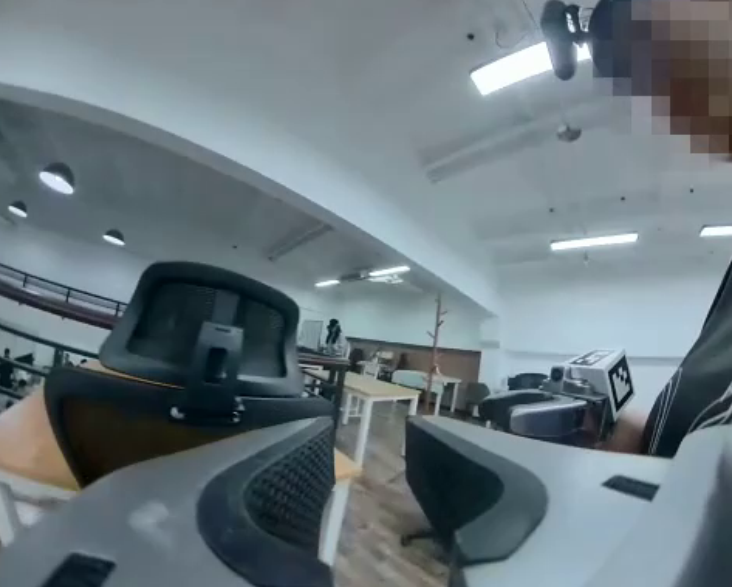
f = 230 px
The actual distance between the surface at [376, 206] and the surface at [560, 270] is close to 12.7 ft.
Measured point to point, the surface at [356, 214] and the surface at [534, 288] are 12.8 ft apart.
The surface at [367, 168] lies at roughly 7.7 ft from the camera.
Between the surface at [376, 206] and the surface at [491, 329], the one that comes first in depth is the surface at [376, 206].
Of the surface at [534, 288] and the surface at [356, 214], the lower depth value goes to the surface at [356, 214].
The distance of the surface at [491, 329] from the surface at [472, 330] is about 1.3 ft.
